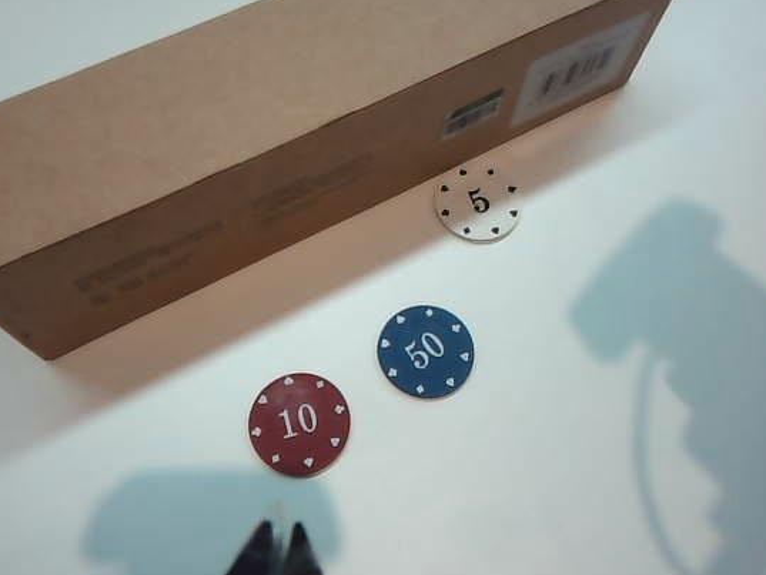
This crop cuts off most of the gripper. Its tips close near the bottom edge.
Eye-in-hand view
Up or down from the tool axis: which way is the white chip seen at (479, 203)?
Down.
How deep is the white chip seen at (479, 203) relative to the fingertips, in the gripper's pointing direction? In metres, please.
Around 0.205 metres.
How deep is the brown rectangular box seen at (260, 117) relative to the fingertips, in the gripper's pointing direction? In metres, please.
Around 0.160 metres.
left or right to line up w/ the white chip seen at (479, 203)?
Right.
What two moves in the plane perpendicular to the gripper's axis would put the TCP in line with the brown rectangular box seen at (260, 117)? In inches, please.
Left: 0.8 inches and up: 0.9 inches.
